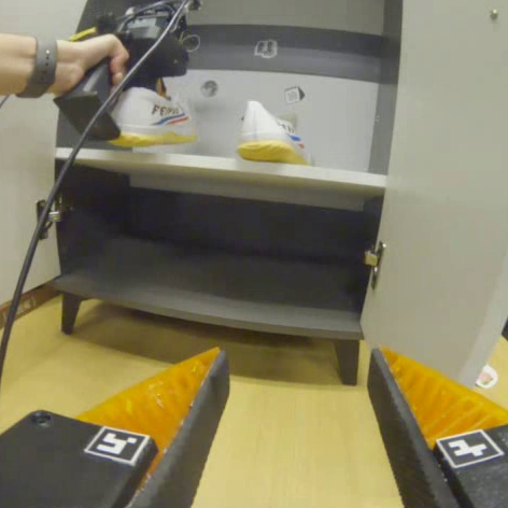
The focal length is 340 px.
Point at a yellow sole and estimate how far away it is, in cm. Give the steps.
Position in the image: (264, 150)
Endpoints: (237, 148), (300, 153)
Span in the image = sqrt((300 - 237)^2 + (153 - 148)^2) = 63 px
True span ≈ 7.3 cm
Depth = focal length * true span / span in the image = 340 * 7.3 / 63 = 39.4 cm
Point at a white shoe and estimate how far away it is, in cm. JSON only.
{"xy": [153, 120], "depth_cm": 36.5}
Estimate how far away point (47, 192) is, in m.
0.403
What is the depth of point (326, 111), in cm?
64.6
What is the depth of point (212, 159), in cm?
39.1
